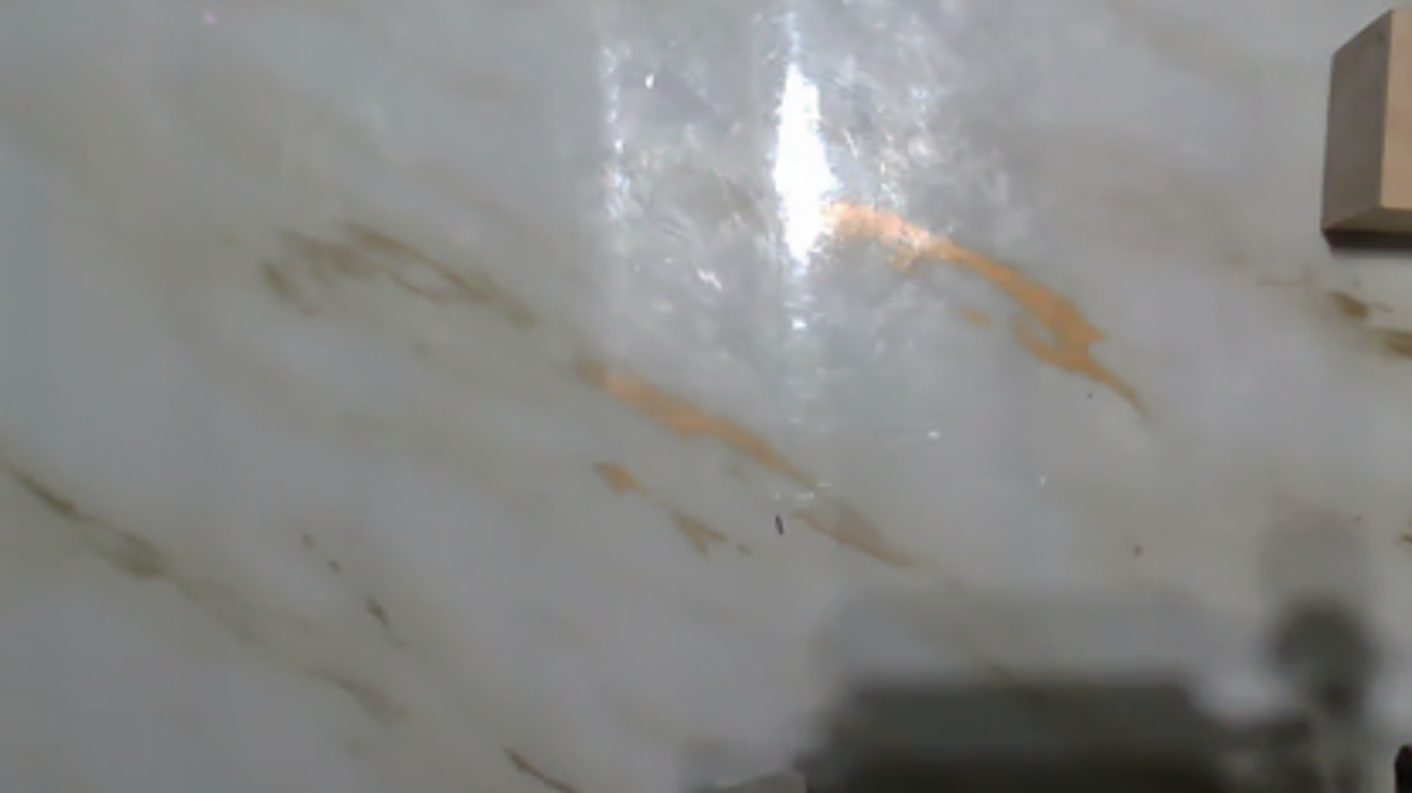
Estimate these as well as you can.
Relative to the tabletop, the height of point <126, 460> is 0 centimetres.
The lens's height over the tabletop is 43 centimetres.
